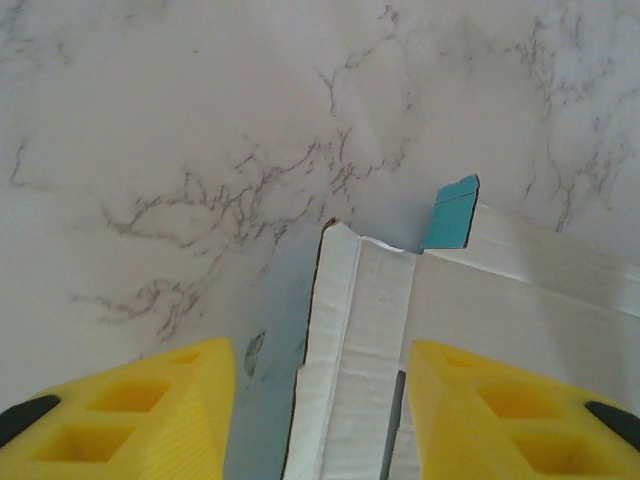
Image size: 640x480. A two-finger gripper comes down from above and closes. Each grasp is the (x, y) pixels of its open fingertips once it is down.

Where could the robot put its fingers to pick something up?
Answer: [[412, 286], [441, 157]]

